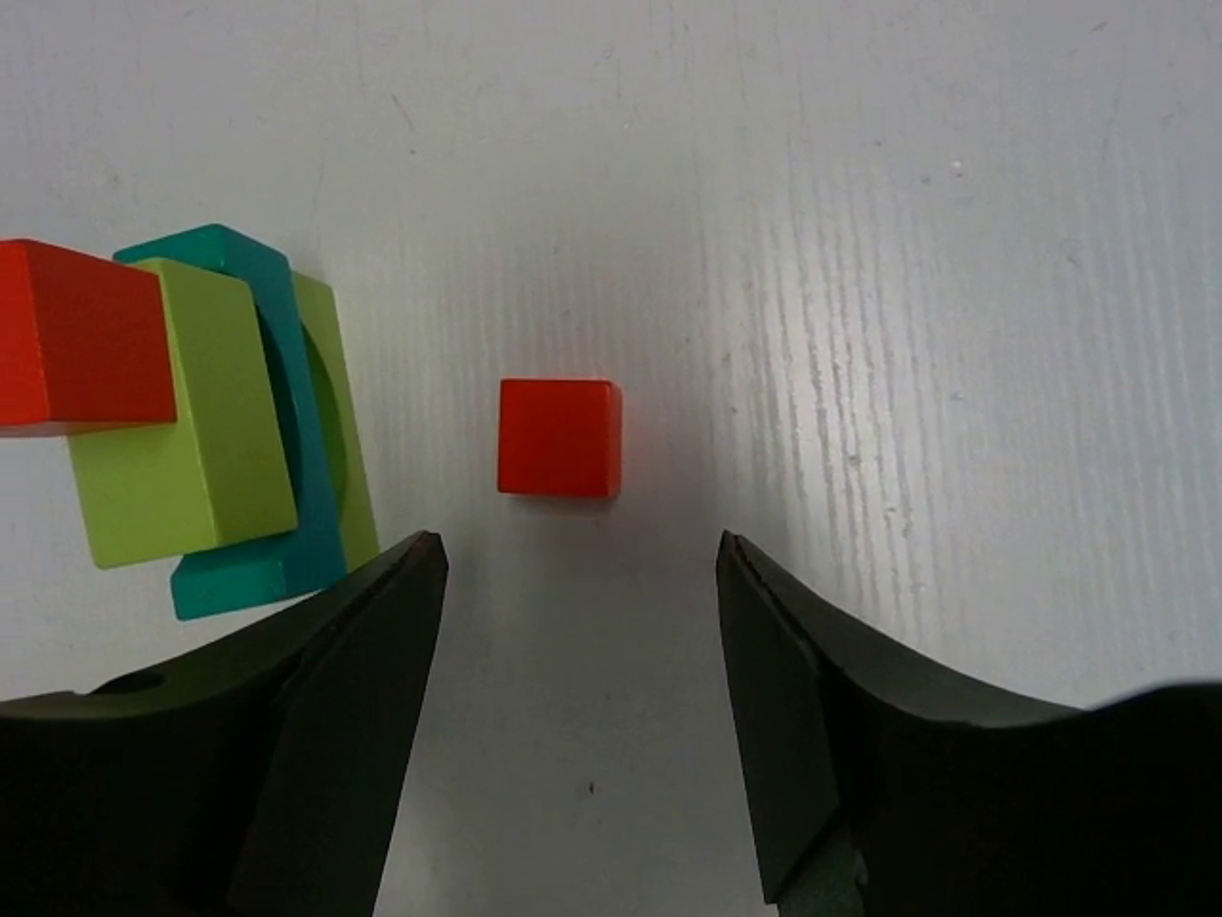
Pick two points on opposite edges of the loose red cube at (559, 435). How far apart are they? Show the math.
True size ≈ 2.5 cm
Edge pixels: (559, 379), (559, 497)
Size in the image = 497 - 379 = 118 px
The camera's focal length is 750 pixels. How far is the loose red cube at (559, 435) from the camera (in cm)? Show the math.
Distance from the camera = focal length × true size / size in the image = 750 × 2.5 / 118 = 15.9 cm
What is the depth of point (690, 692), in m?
0.182
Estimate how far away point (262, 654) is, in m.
0.086
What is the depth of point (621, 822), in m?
0.184
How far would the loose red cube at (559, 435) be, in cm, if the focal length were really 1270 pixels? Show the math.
Distance from the camera = focal length × true size / size in the image = 1270 × 2.5 / 118 = 26.9 cm
